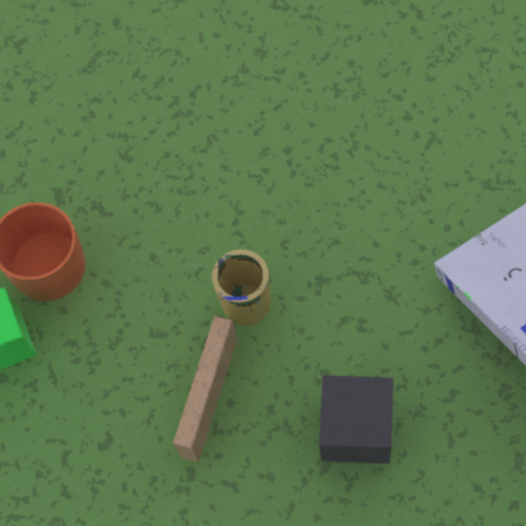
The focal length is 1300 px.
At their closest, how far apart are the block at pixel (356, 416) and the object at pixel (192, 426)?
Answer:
about 6 cm
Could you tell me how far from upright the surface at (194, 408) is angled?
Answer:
about 90 degrees
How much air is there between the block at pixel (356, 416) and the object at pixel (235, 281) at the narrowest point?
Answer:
about 6 cm
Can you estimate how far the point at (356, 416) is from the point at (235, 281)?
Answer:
about 12 cm
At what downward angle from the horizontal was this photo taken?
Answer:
about 68 degrees
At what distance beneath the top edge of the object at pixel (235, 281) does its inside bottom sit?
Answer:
about 4 cm
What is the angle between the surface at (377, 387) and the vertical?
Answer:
about 90 degrees
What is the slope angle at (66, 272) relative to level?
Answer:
about 89 degrees
